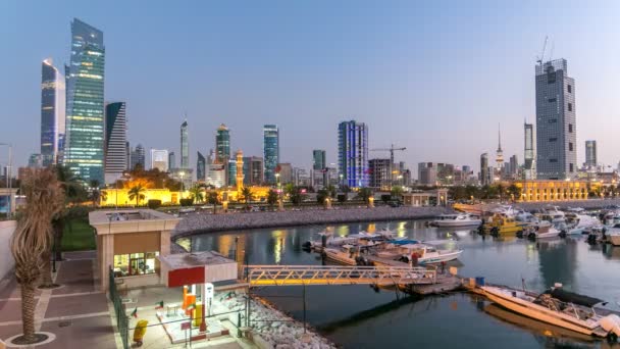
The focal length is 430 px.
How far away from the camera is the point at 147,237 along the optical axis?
77.7 ft

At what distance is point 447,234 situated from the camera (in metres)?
67.9

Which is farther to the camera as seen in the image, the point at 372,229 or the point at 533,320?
the point at 372,229

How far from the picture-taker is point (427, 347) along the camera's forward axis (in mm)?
21234

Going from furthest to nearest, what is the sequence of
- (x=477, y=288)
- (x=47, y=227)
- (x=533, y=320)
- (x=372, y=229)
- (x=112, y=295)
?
(x=372, y=229) > (x=477, y=288) > (x=533, y=320) > (x=112, y=295) > (x=47, y=227)

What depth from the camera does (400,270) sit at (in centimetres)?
3091

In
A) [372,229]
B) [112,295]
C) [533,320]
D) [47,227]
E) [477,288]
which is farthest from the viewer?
[372,229]

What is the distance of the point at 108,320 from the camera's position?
1742 cm

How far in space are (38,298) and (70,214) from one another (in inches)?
547

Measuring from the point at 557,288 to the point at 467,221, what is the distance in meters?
55.0

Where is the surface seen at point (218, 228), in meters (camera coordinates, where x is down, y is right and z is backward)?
(8.59, -14.65, -68.94)

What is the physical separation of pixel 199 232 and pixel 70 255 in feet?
103

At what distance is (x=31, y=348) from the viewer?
14.4m

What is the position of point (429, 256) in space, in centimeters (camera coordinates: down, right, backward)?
(791, 1154, -4138)

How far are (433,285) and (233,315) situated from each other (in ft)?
53.6

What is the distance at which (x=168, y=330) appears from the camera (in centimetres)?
1630

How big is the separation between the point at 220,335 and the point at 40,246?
705 centimetres

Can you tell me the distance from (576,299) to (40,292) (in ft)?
92.6

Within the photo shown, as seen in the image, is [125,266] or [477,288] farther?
[477,288]

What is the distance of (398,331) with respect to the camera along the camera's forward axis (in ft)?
77.6

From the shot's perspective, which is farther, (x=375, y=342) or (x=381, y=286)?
(x=381, y=286)

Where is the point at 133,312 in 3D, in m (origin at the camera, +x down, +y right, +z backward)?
(5.74, -7.35, -17.84)

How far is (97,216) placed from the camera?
25422 mm
